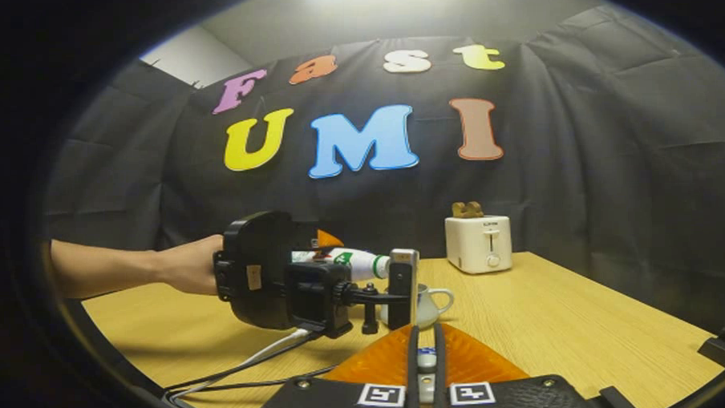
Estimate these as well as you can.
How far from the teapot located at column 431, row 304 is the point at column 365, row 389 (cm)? ~26.6 cm
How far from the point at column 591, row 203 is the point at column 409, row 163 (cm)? ~59.7 cm
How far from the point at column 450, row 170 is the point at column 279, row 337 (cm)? ~65.9 cm
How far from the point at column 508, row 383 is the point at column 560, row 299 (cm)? ~36.4 cm
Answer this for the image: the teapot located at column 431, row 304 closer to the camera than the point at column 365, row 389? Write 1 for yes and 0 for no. 0
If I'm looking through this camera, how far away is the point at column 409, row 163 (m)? Estimated at 0.728 m.
